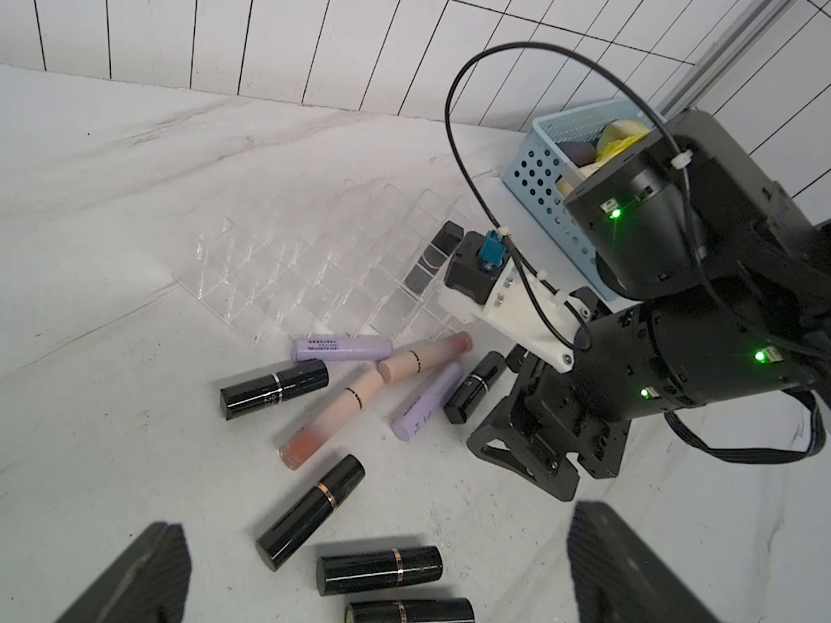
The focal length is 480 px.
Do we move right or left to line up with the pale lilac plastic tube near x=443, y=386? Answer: Right.
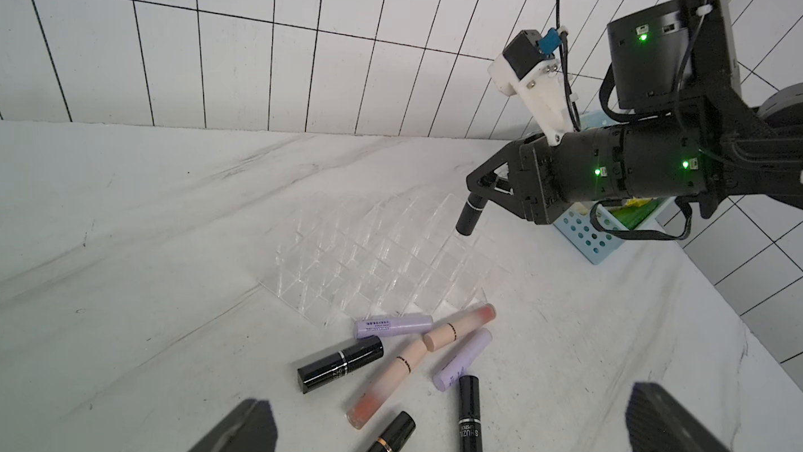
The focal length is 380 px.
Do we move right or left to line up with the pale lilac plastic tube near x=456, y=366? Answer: Right.
